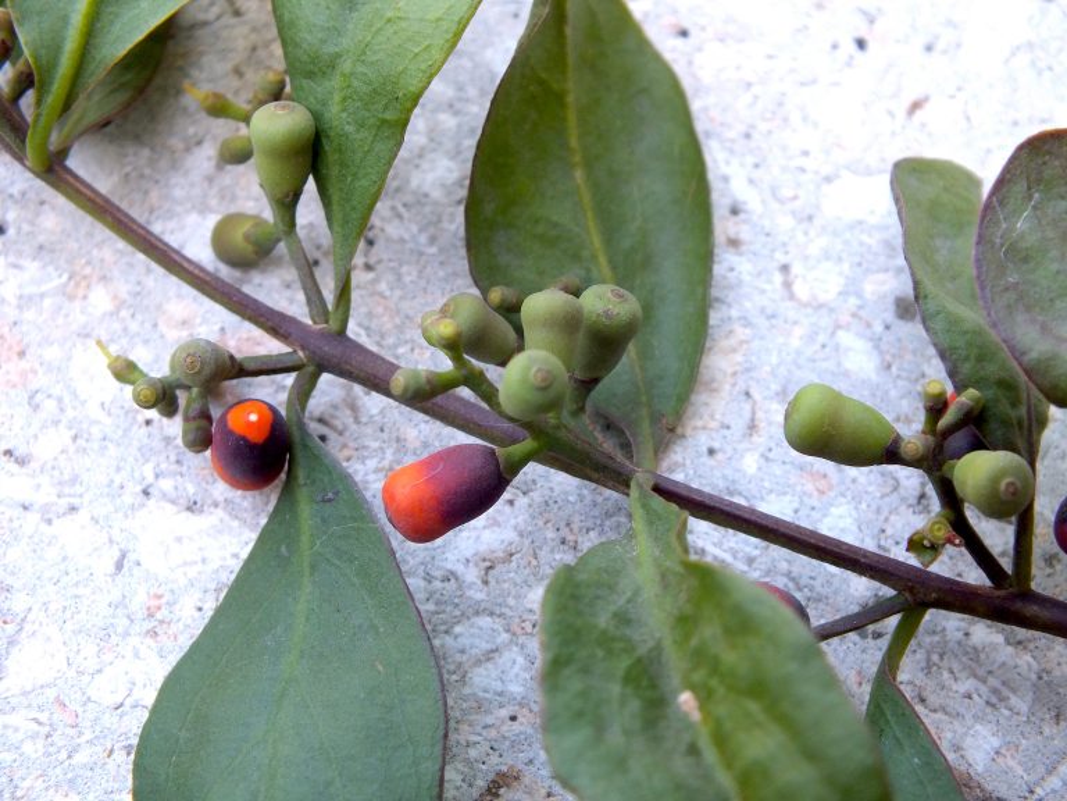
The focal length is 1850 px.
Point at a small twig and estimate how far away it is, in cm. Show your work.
Location: (970, 534)
Edge pixels: (932, 476), (1003, 587)
Size in pixels = √((1003 - 932)² + (587 - 476)²) = 132 px
Real size ≈ 1.1 cm
Distance = focal length · real size / size in pixels = 1850 · 1.1 / 132 = 15.4 cm
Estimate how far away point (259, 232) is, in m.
0.167
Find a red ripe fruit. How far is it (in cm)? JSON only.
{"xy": [443, 491], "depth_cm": 14.3}
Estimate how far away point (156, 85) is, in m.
0.180
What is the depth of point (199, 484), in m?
0.168
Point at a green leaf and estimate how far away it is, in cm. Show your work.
Location: (303, 665)
Edge pixels: (259, 798), (359, 492)
Size in pixels = √((359 - 259)² + (798 - 492)²) = 322 px
Real size ≈ 2.6 cm
Distance = focal length · real size / size in pixels = 1850 · 2.6 / 322 = 14.9 cm
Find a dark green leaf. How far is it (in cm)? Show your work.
Location: (689, 683)
Edge pixels: (548, 594), (887, 797)
Size in pixels = √((887 - 548)² + (797 - 594)²) = 395 px
Real size ≈ 2.7 cm
Distance = focal length · real size / size in pixels = 1850 · 2.7 / 395 = 12.6 cm
